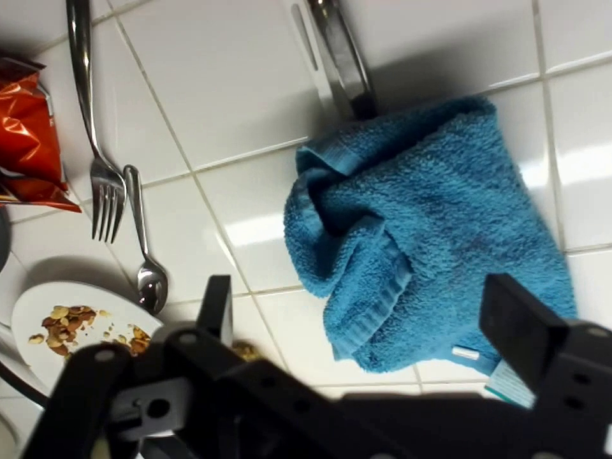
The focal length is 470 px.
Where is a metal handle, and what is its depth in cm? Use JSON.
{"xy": [130, 171], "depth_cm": 34.9}
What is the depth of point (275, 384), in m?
0.09
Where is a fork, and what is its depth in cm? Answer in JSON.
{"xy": [104, 174], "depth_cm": 35.6}
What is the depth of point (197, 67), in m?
0.29
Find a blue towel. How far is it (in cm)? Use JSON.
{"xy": [413, 218], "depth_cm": 26.3}
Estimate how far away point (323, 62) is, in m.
0.27
